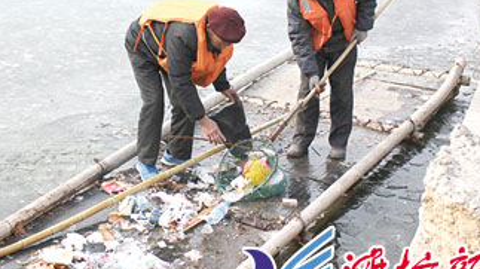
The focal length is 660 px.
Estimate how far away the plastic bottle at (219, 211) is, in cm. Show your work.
Edge pixels: (228, 201), (209, 224)
Physical size ≈ 18.6 cm
Size in the image = √((228 − 209)² + (224 − 201)²) = 30 px
Distance from the camera = focal length × physical size ÷ size in the image = 660 × 18.6 ÷ 30 = 409.2 cm
